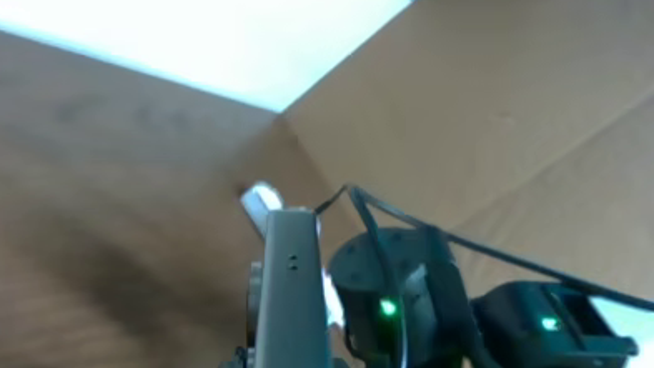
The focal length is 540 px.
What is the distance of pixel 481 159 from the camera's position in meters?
1.039

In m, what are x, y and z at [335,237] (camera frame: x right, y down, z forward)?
(0.013, 0.097, 0.982)

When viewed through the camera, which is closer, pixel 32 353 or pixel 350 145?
pixel 32 353

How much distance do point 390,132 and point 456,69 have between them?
0.570ft

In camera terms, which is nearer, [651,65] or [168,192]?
[168,192]

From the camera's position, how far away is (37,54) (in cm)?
53.8

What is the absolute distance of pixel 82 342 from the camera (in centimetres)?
36.5

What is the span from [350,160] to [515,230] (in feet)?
1.127

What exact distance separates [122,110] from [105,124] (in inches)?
2.02

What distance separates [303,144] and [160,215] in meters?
0.617

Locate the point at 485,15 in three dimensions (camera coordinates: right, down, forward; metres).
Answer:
(0.297, -0.317, 1.042)

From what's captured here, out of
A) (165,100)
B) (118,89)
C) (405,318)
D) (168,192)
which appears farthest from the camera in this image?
(165,100)

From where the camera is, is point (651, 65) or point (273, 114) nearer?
point (651, 65)

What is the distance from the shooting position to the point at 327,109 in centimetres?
112.7

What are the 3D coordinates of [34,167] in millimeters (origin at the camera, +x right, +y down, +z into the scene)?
(-241, -14, 433)

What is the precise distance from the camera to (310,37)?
0.947m

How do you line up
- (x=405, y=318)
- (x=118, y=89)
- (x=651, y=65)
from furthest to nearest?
1. (x=651, y=65)
2. (x=118, y=89)
3. (x=405, y=318)

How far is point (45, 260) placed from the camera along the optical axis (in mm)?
383

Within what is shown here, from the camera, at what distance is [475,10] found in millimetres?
1047

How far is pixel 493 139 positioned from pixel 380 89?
240 millimetres

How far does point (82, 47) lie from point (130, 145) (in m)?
0.136

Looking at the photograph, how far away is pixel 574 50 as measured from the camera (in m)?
0.998

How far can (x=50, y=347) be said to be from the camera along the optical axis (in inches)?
13.40
